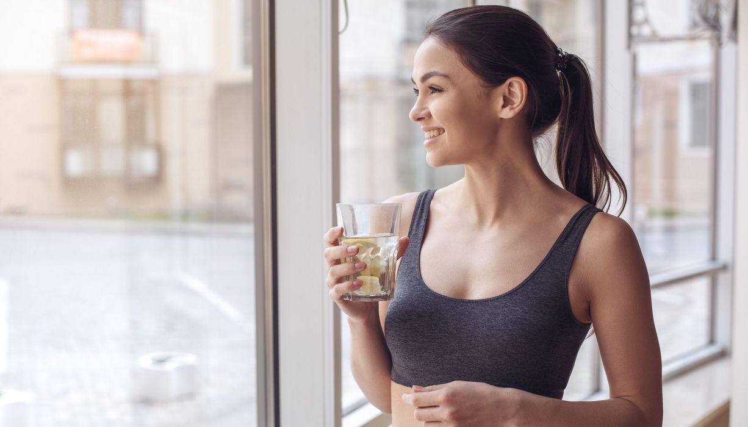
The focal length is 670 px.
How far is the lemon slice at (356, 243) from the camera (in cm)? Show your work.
Edge pixels: (340, 243), (376, 243)
Physical size ≈ 5.8 cm
Size in pixels = 376 - 340 = 36 px
Depth = focal length · physical size / size in pixels = 670 · 5.8 / 36 = 107.9 cm
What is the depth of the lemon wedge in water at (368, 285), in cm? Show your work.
Edge pixels: (355, 291), (381, 290)
Physical size ≈ 4.3 cm
Size in pixels = √((381 - 355)² + (291 - 290)²) = 26 px
Depth = focal length · physical size / size in pixels = 670 · 4.3 / 26 = 110.8 cm
